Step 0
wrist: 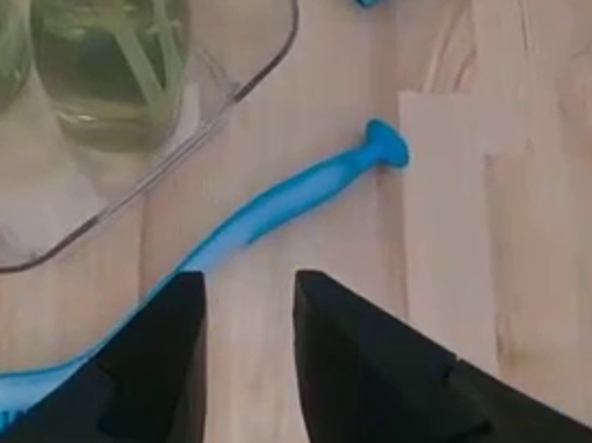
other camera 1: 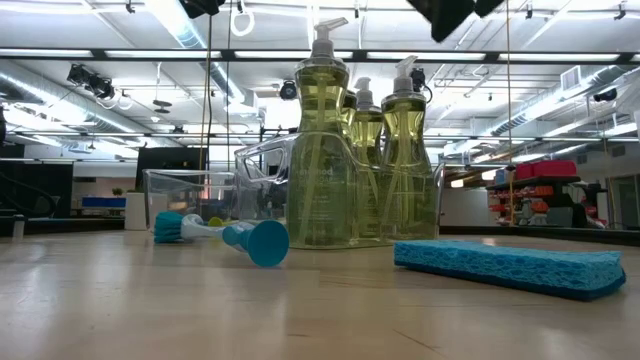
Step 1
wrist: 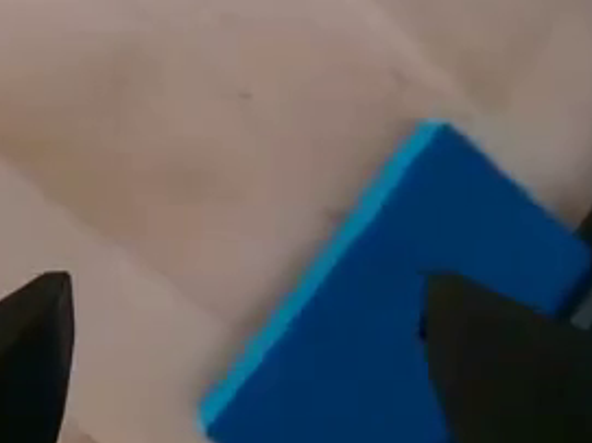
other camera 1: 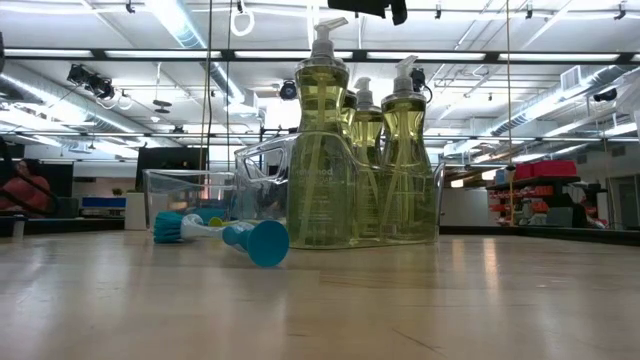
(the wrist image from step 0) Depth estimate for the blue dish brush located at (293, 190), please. approx. 35.3 centimetres
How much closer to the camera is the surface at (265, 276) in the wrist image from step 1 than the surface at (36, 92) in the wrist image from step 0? 15.5 centimetres
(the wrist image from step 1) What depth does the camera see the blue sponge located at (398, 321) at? approx. 20.6 centimetres
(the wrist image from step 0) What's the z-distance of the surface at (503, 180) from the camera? approx. 40.3 centimetres
